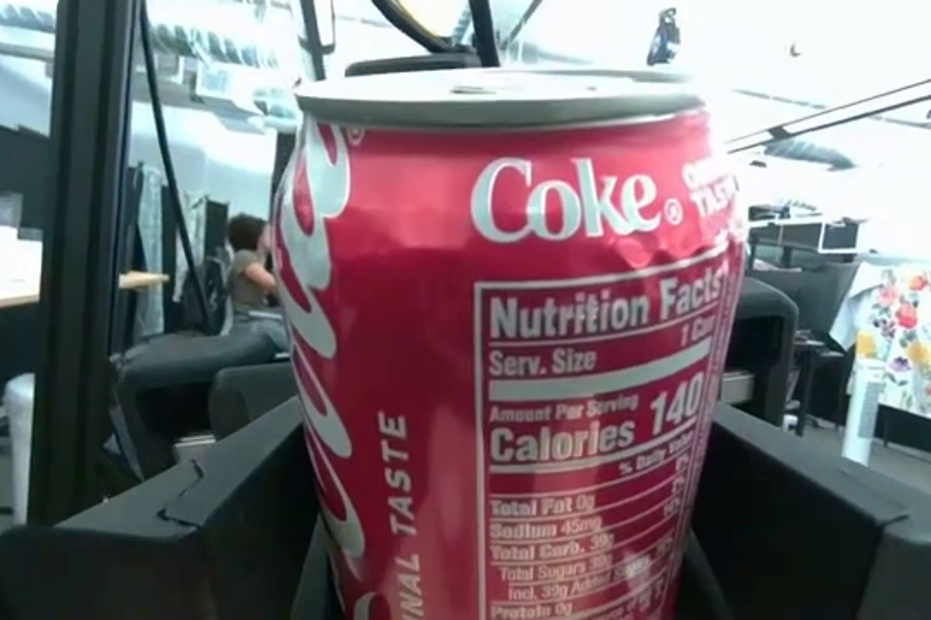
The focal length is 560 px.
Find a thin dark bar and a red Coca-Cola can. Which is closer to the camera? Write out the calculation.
Thin dark bar: pixel (88, 126), depth ~ 34.1 cm
Red Coca-Cola can: pixel (511, 226), depth ~ 5.4 cm
Compare the depths: 5.4 < 34.1
Closer to the camera: red Coca-Cola can
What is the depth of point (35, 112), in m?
3.015
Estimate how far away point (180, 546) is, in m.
0.056
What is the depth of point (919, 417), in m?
3.734
